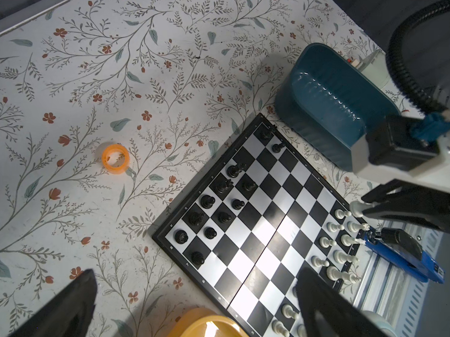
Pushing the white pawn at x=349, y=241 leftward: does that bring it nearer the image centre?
yes
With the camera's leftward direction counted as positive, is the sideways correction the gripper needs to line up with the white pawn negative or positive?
negative
